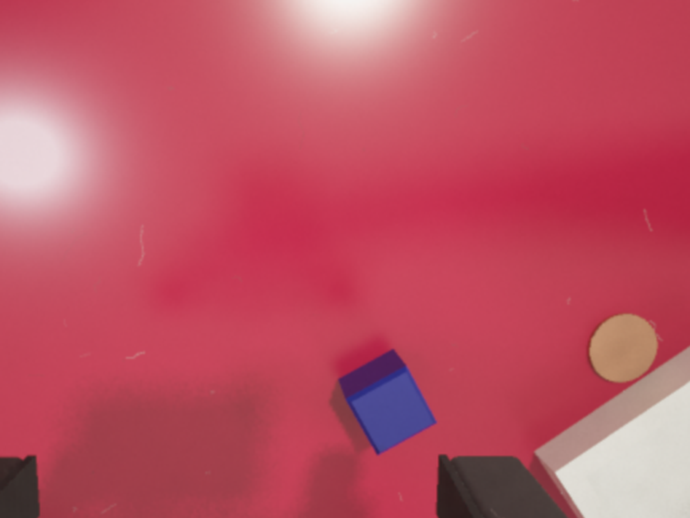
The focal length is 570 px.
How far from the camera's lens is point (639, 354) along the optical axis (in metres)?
0.210

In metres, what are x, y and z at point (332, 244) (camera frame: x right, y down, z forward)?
(-0.005, -0.005, 0.193)

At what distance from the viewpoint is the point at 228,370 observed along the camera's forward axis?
193 millimetres

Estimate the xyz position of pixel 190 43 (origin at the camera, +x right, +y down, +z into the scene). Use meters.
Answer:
(-0.049, -0.068, 0.179)

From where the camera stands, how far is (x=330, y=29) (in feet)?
0.606

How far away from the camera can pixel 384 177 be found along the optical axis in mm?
193

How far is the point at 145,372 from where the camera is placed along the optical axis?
190mm

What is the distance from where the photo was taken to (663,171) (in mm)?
205

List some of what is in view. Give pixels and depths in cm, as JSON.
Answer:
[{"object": "coin", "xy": [622, 348], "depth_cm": 20.9}, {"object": "tray", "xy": [689, 488], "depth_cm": 21.9}, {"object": "block", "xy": [386, 402], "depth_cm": 17.9}]

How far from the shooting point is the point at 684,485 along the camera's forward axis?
21.8 centimetres

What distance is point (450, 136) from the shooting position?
0.194 meters

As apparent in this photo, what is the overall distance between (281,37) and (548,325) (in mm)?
134
